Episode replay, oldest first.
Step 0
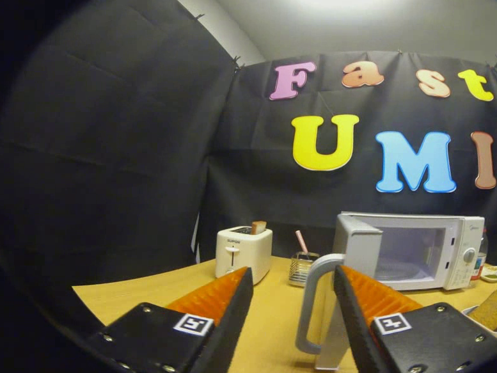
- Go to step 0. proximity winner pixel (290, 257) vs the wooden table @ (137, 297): the wooden table @ (137, 297)
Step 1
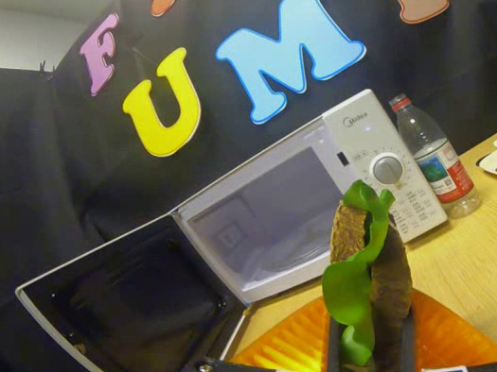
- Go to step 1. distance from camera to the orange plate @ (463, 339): 74 mm
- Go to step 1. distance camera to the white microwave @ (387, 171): 373 mm
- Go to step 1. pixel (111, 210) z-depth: 1100 mm
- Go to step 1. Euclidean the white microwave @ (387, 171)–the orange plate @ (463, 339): 331 mm
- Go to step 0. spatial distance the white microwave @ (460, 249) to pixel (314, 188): 612 mm
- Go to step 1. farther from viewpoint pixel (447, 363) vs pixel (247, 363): pixel (247, 363)
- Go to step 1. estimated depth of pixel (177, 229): 494 mm
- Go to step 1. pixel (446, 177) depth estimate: 359 mm
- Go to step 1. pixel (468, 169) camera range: 491 mm
